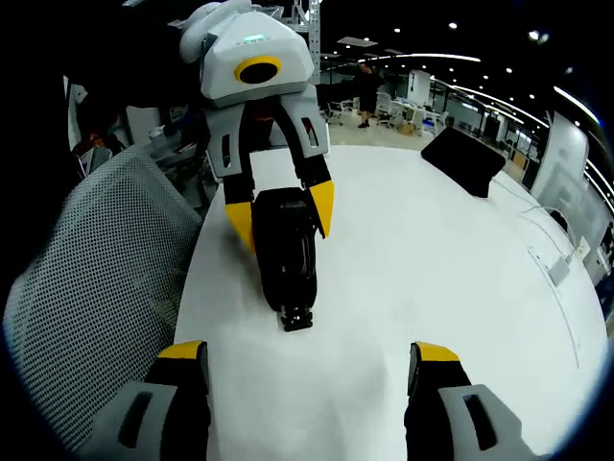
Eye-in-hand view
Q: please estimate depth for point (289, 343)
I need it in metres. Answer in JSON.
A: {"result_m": 0.153}
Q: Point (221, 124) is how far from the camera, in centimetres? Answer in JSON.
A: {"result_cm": 13.1}
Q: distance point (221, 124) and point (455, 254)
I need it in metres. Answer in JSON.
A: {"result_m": 0.297}
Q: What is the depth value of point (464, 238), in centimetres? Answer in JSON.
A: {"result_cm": 23.9}
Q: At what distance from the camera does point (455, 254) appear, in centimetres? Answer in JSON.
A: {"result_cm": 21.7}
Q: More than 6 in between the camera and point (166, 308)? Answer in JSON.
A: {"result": true}
